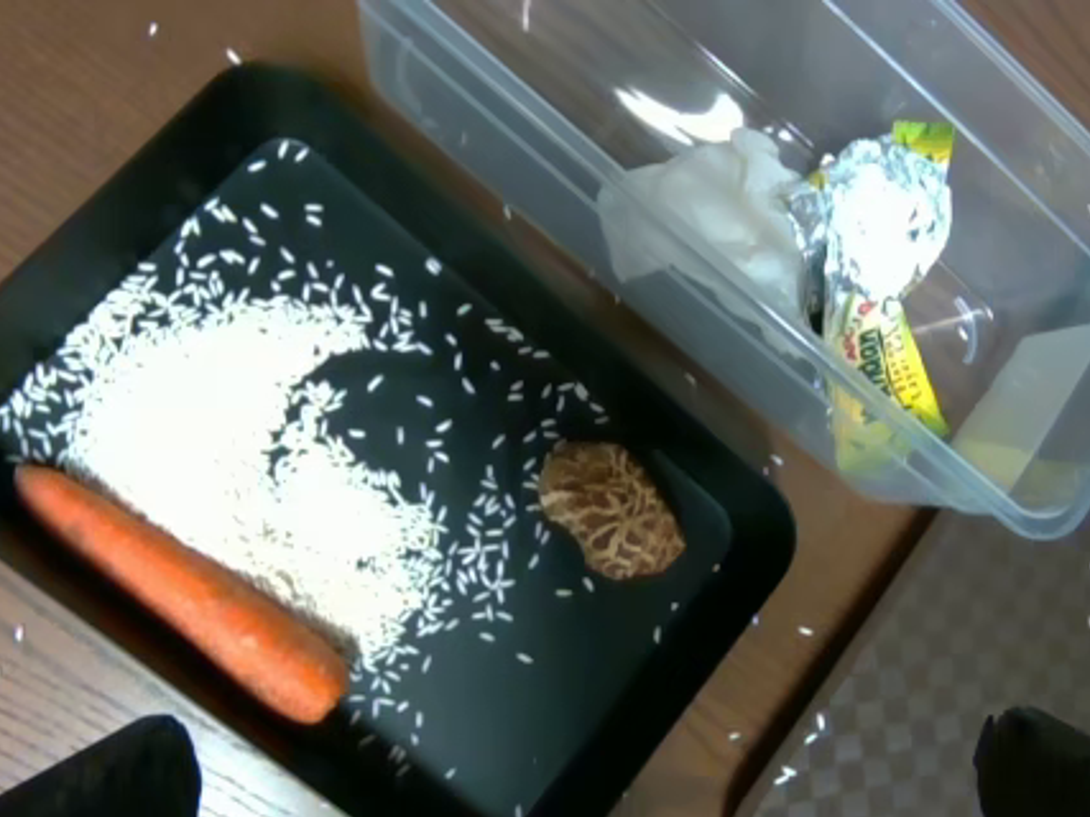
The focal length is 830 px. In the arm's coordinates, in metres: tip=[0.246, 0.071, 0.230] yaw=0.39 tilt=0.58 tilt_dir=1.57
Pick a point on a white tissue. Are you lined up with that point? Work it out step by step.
White tissue: pixel (718, 187)
Going straight down, the gripper lands at: (439, 590)
Offset right in the image ≈ 0.107 m
Offset up in the image ≈ 0.166 m
Image right, in the arm's axes = (cos(yaw), sin(yaw)) = (cos(0.39), sin(0.39)) = (0.925, 0.380)
Image up, in the arm's axes = (-sin(yaw), cos(yaw)) = (-0.380, 0.925)
Move = offset right · image right + offset up · image up = 0.107 · (0.925, 0.380) + 0.166 · (-0.380, 0.925) = (0.036, 0.194) m
Target = tip + move = (0.246, 0.071) + (0.036, 0.194) = (0.282, 0.265) m
Length of the move = √(0.036² + 0.194²) = 0.197 m
Lined up (within 0.02 m)? 0.197 ≥ 0.02, so no
